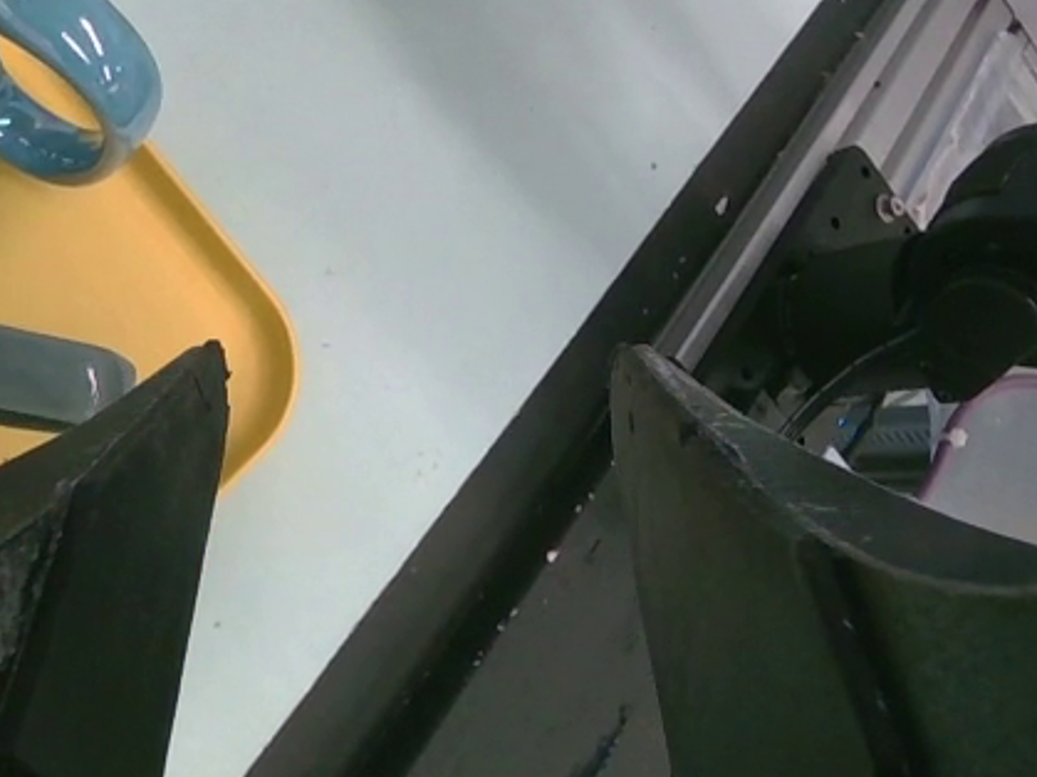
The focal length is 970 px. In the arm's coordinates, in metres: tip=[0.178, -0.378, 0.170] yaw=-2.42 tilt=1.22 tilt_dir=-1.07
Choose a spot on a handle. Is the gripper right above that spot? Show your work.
Handle: pixel (13, 377)
Where the gripper would land: (142, 439)
Offset right in the picture ≈ -0.050 m
Offset up in the picture ≈ 0.001 m
Picture right, in the arm's axes = (cos(yaw), sin(yaw)) = (cos(-2.42), sin(-2.42)) = (-0.751, -0.661)
Picture up, in the arm's axes = (-sin(yaw), cos(yaw)) = (0.661, -0.751)
Move = offset right × picture right + offset up × picture up = -0.050 × (-0.751, -0.661) + 0.001 × (0.661, -0.751) = (0.038, 0.032) m
Goal = tip + move = (0.178, -0.378) + (0.038, 0.032) = (0.216, -0.346) m
Distance to move = √(0.038² + 0.032²) = 0.050 m
Lined up (within 0.02 m)? 0.050 ≥ 0.02, so no
